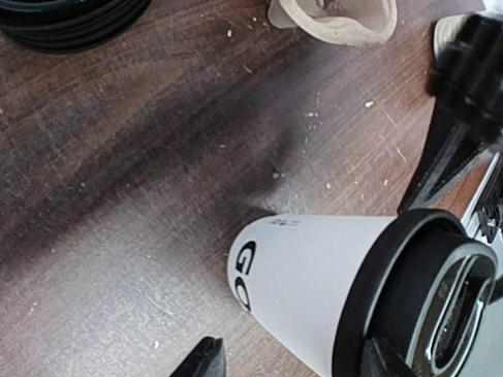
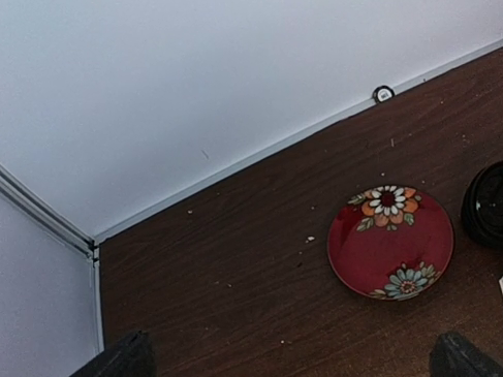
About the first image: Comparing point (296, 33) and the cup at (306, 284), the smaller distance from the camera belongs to the cup at (306, 284).
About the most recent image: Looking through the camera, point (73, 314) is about 51.2 cm away.
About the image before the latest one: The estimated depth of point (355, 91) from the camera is 24.6 cm.
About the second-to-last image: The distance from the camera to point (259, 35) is 20.2 cm.
